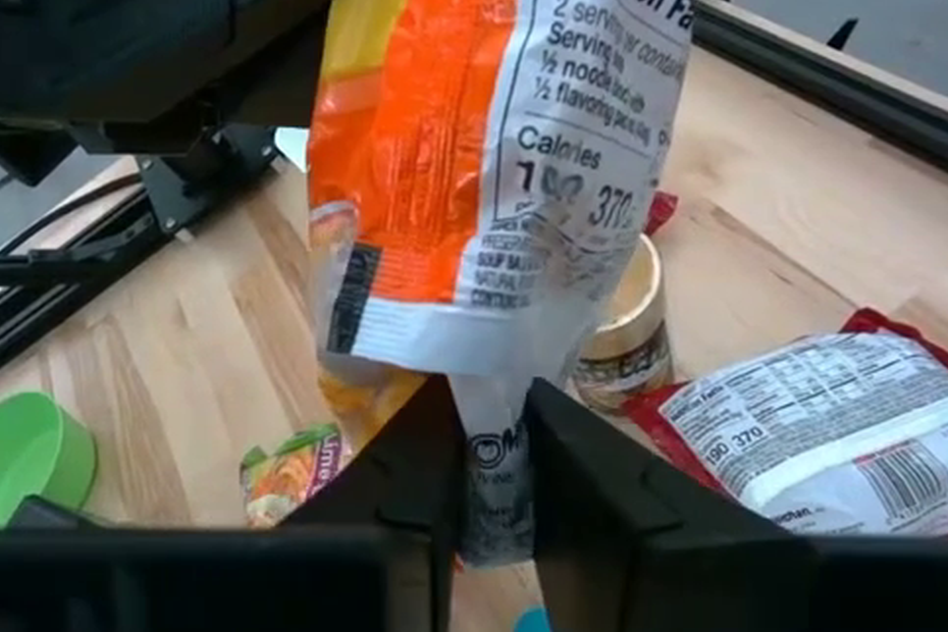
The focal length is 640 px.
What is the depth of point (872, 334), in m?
0.297
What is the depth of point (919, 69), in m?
1.417
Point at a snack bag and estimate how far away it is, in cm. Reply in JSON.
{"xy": [507, 46], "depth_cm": 8.1}
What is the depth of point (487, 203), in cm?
8.3
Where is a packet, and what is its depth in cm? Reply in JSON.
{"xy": [844, 430], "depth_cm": 26.3}
